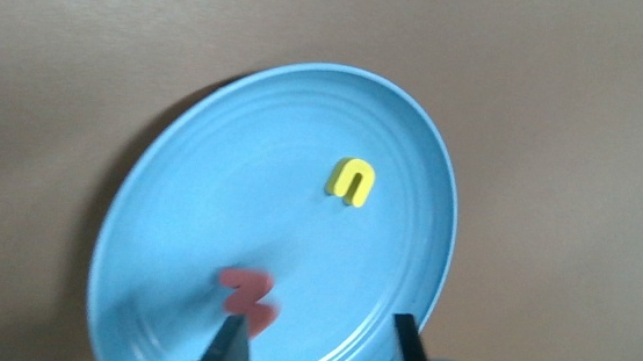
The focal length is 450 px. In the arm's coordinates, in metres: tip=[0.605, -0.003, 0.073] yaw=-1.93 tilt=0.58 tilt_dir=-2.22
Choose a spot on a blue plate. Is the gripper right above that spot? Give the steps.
Blue plate: at (175, 239)
Going straight down, the gripper lands at: (248, 257)
Gap right in the picture ≈ -0.034 m
Gap up in the picture ≈ 0.019 m
Picture right, in the arm's axes = (cos(yaw), sin(yaw)) = (cos(-1.93), sin(-1.93)) = (-0.352, -0.936)
Picture up, in the arm's axes = (-sin(yaw), cos(yaw)) = (0.936, -0.352)
Move = gap right · picture right + gap up · picture up = -0.034 · (-0.352, -0.936) + 0.019 · (0.936, -0.352) = (0.030, 0.025) m
Goal = tip + move = (0.605, -0.003) + (0.030, 0.025) = (0.635, 0.022) m
Length of the move = √(0.030² + 0.025²) = 0.039 m
Lined up (within 0.02 m)? 0.039 ≥ 0.02, so no
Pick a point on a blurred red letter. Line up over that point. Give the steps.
Blurred red letter: at (246, 296)
Going straight down, the gripper lands at: (248, 257)
Gap right in the picture ≈ -0.006 m
Gap up in the picture ≈ -0.015 m
Picture right, in the arm's axes = (cos(yaw), sin(yaw)) = (cos(-1.93), sin(-1.93)) = (-0.352, -0.936)
Picture up, in the arm's axes = (-sin(yaw), cos(yaw)) = (0.936, -0.352)
Move = gap right · picture right + gap up · picture up = -0.006 · (-0.352, -0.936) + (-0.015) · (0.936, -0.352) = (-0.012, 0.011) m
Goal = tip + move = (0.605, -0.003) + (-0.012, 0.011) = (0.593, 0.008) m
Length of the move = √((-0.012)² + 0.011²) = 0.016 m
Lined up before the move (within 0.02 m)? 0.016 < 0.02, so yes
